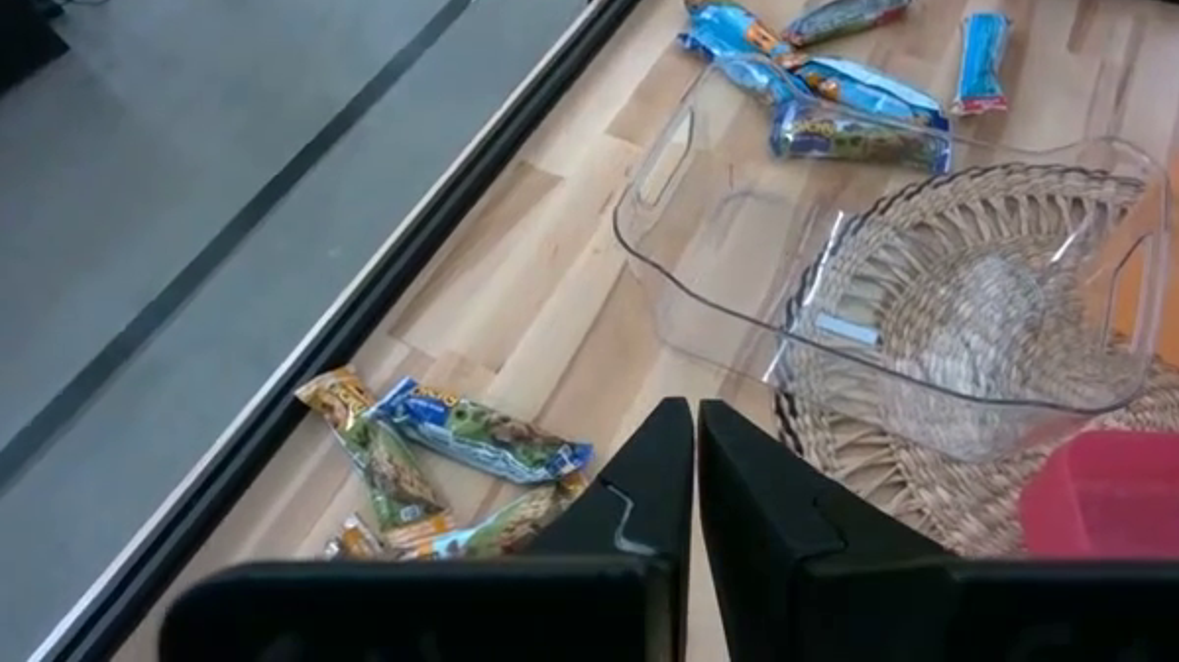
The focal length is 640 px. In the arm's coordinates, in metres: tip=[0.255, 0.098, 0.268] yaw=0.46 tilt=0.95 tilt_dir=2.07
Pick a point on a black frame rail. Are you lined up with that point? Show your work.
Black frame rail: at (99, 631)
Going straight down, the gripper lands at: (684, 639)
Offset right in the picture ≈ -0.312 m
Offset up in the picture ≈ 0.005 m
Picture right, in the arm's axes = (cos(yaw), sin(yaw)) = (cos(0.46), sin(0.46)) = (0.896, 0.444)
Picture up, in the arm's axes = (-sin(yaw), cos(yaw)) = (-0.444, 0.896)
Move = offset right × picture right + offset up × picture up = -0.312 × (0.896, 0.444) + 0.005 × (-0.444, 0.896) = (-0.282, -0.134) m
New position = tip + move = (0.255, 0.098) + (-0.282, -0.134) = (-0.027, -0.036) m
Distance to move = √((-0.282)² + (-0.134)²) = 0.312 m
Lined up (within 0.02 m)? 0.312 ≥ 0.02, so no
